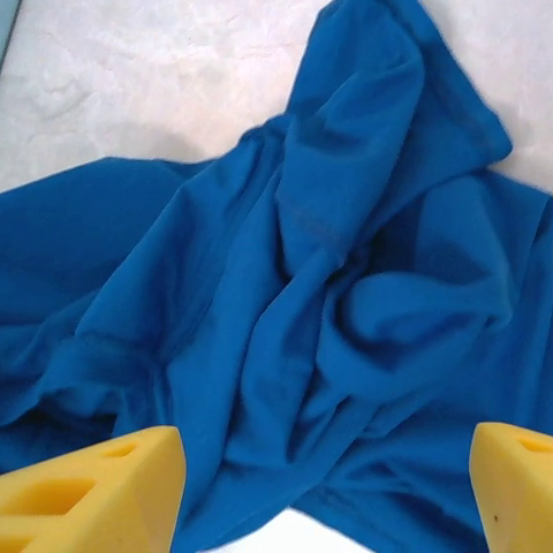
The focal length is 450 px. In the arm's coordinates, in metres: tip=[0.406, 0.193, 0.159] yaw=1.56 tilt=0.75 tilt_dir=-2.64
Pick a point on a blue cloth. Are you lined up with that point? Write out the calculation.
Blue cloth: at (322, 298)
Going straight down, the gripper lands at: (434, 401)
Gap right in the picture ≈ -0.041 m
Gap up in the picture ≈ 0.045 m
Picture right, in the arm's axes = (cos(yaw), sin(yaw)) = (cos(1.56), sin(1.56)) = (0.011, 1.000)
Picture up, in the arm's axes = (-sin(yaw), cos(yaw)) = (-1.000, 0.011)
Move = gap right × picture right + gap up × picture up = -0.041 × (0.011, 1.000) + 0.045 × (-1.000, 0.011) = (-0.045, -0.041) m
Goal = tip + move = (0.406, 0.193) + (-0.045, -0.041) = (0.361, 0.152) m
Distance to move = √((-0.045)² + (-0.041)²) = 0.061 m
Lined up (within 0.02 m)? 0.061 ≥ 0.02, so no
